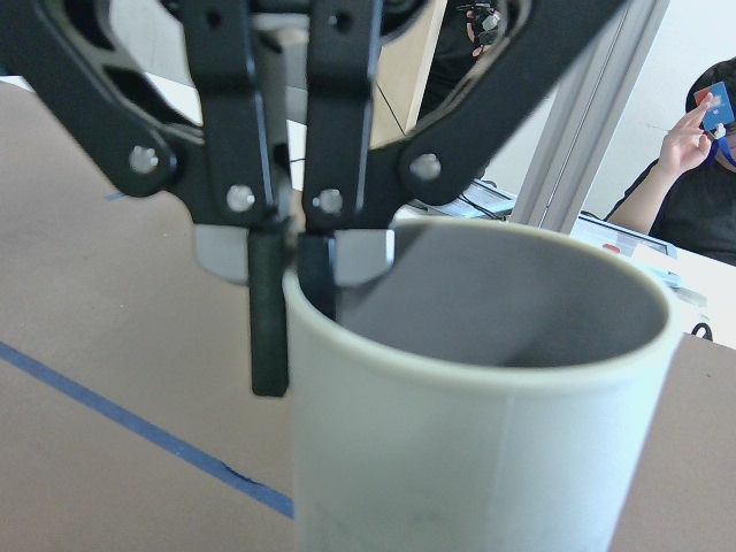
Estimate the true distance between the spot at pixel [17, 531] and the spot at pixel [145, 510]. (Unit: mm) I'd say 52 mm.
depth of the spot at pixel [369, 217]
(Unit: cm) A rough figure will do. Somewhere near 11 cm.
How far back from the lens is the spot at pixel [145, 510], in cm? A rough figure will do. About 25 cm from the camera.
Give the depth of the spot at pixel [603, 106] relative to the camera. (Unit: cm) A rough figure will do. Around 48 cm.
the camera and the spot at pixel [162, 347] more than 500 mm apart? no
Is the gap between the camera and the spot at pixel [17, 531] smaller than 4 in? no
